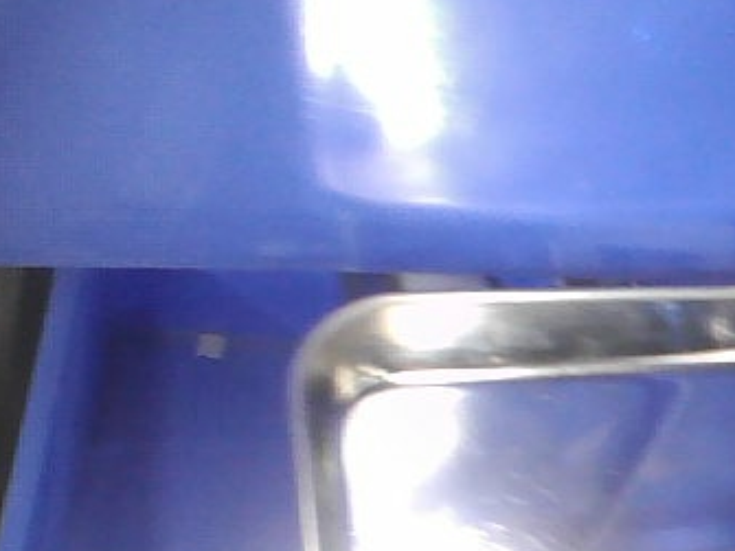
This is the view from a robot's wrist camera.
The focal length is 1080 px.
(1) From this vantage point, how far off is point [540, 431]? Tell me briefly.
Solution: 29.4 centimetres from the camera.
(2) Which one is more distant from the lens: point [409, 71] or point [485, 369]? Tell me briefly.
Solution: Point [485, 369], I'd say.
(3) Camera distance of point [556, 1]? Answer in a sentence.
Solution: The depth is 20.4 centimetres.
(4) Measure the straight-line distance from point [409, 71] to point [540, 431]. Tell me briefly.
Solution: Roughly 12.0 centimetres.
